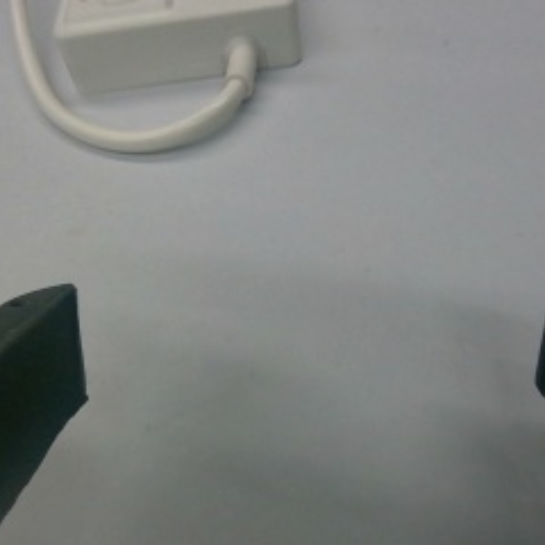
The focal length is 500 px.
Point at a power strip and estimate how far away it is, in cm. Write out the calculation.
Pixel: (135, 42)
Edges: (60, 47), (298, 47)
Apparent size = 298 − 60 = 238 px
True size ≈ 8.5 cm
Depth = focal length × true size ÷ apparent size = 500 × 8.5 ÷ 238 = 17.9 cm
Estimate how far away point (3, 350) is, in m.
0.068
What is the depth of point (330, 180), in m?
0.155
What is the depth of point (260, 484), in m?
0.108
